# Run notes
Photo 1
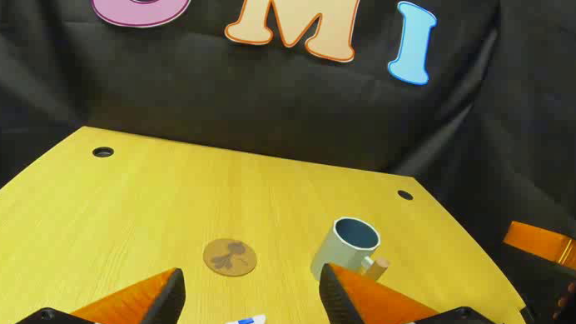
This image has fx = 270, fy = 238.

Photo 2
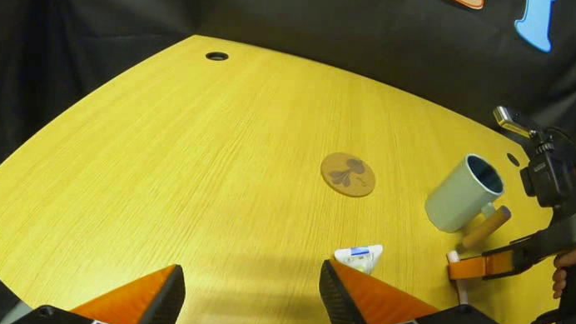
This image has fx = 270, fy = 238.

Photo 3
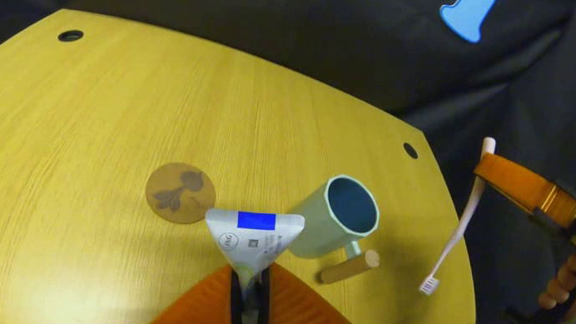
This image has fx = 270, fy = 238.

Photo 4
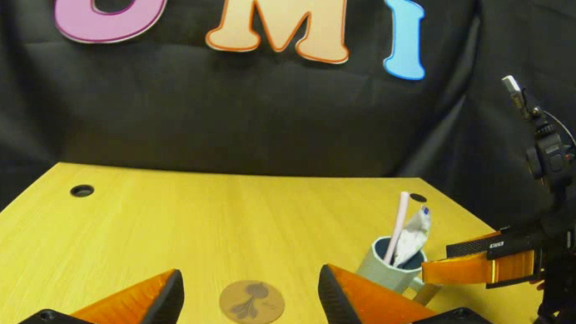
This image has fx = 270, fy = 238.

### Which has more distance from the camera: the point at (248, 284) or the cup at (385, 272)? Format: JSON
{"estimate": "point at (248, 284)"}

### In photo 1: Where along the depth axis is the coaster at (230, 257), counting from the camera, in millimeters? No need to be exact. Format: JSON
{"estimate_mm": 374}

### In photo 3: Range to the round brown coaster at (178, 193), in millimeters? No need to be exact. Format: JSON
{"estimate_mm": 286}

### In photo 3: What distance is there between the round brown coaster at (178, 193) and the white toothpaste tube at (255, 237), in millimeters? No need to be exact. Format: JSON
{"estimate_mm": 197}

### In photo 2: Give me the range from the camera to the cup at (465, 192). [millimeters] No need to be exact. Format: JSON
{"estimate_mm": 284}

